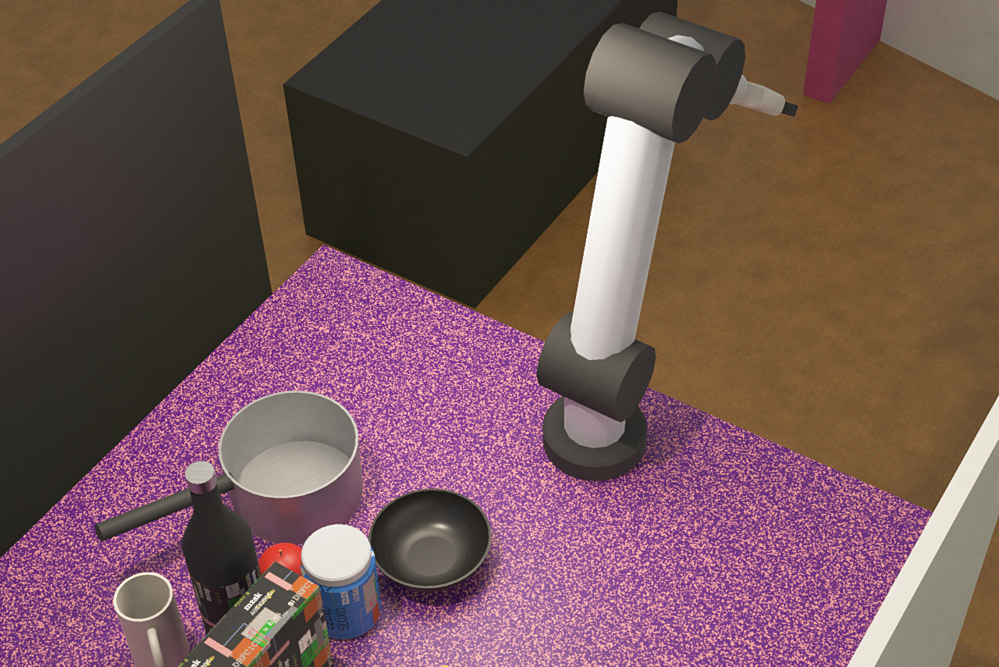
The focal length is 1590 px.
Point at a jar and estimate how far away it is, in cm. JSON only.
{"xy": [343, 579], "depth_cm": 176.7}
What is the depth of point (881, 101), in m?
3.841
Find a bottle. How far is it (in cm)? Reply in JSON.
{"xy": [216, 548], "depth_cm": 168.9}
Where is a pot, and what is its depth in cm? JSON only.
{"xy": [277, 464], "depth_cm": 203.0}
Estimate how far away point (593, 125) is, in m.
3.554
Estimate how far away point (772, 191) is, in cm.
362.2
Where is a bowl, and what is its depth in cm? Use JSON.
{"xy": [430, 540], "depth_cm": 194.1}
